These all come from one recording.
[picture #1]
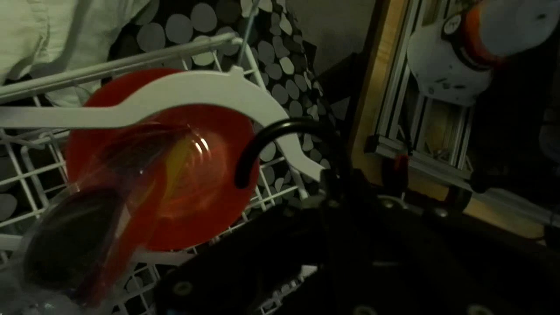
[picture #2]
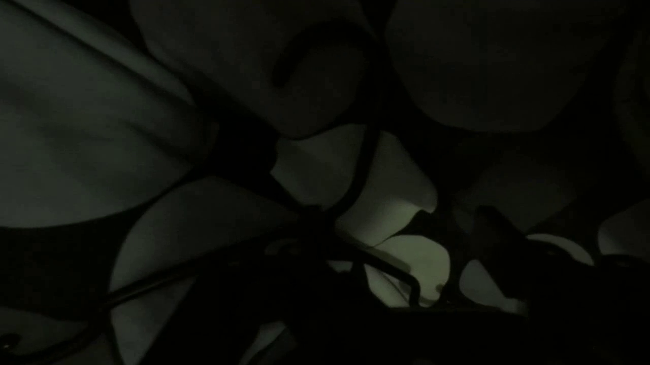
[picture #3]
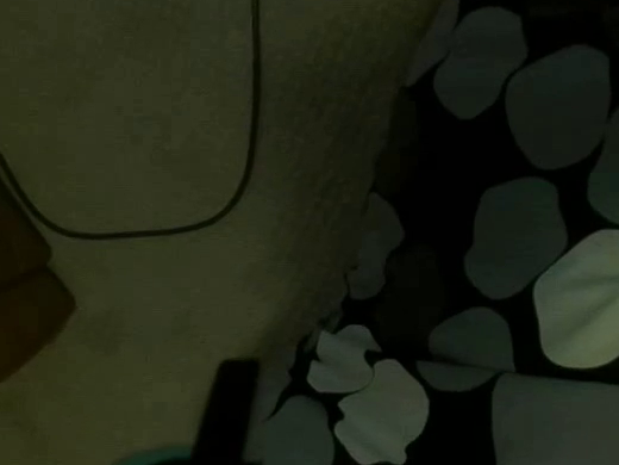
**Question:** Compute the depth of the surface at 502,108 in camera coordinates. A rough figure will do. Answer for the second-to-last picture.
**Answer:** Maybe 16 cm.

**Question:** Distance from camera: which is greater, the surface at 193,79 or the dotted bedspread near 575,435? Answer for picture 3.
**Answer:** The surface at 193,79 is further away.

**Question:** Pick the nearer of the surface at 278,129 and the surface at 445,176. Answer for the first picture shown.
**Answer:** The closer one is the surface at 278,129.

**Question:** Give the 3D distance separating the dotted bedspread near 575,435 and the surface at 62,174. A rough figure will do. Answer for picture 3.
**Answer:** I'd say 105 cm.

